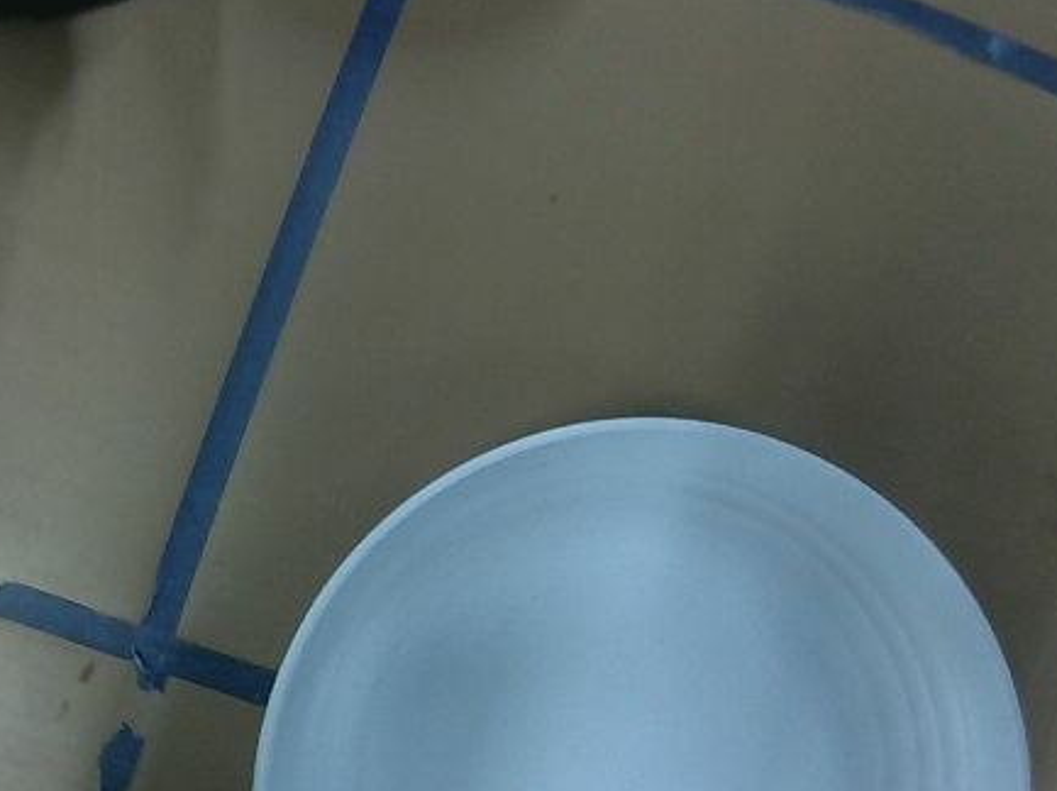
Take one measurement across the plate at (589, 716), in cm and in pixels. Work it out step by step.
Real size ~ 21.0 cm
Opposite edges: (262, 732), (1021, 732)
Size in pixels = 1021 - 262 = 759 px
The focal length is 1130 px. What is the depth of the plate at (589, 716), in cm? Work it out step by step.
Distance from the camera = focal length * real size / size in pixels = 1130 * 21.0 / 759 = 31.3 cm
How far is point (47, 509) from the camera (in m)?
0.307
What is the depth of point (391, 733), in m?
0.307
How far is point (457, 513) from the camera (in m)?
0.302
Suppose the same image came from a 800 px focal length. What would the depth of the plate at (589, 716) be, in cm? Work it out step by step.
Distance from the camera = focal length * real size / size in pixels = 800 * 21.0 / 759 = 22.1 cm
